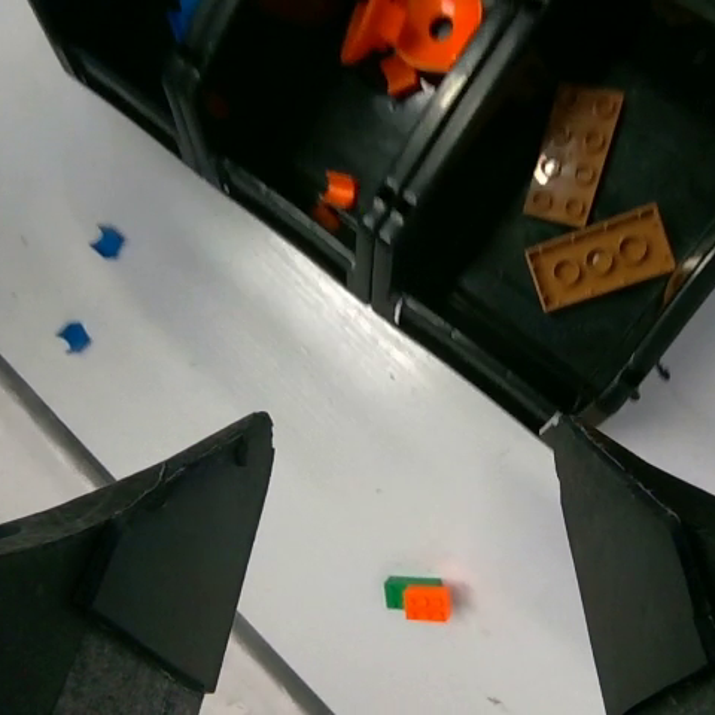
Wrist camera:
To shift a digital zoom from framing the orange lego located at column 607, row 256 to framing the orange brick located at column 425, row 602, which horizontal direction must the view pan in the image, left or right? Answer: left
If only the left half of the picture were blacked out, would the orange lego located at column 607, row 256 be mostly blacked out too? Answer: no
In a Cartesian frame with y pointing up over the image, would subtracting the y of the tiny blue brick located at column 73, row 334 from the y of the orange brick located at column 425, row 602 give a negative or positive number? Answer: negative
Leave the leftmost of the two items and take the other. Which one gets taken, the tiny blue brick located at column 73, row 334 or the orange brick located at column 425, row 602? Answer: the orange brick
